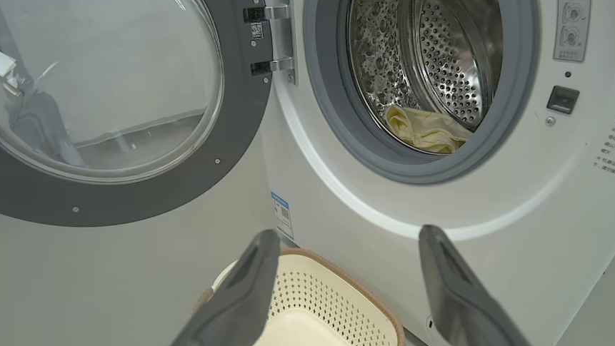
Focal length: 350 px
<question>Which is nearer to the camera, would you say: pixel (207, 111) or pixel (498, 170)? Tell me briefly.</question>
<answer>It's pixel (498, 170).</answer>
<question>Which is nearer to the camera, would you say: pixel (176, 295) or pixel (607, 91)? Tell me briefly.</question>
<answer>It's pixel (607, 91).</answer>
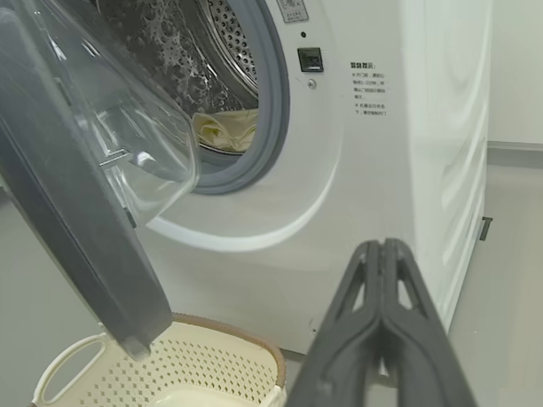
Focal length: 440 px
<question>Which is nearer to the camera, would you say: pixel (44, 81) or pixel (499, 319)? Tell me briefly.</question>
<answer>It's pixel (44, 81).</answer>
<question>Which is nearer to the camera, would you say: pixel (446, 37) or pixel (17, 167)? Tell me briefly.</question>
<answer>It's pixel (17, 167).</answer>
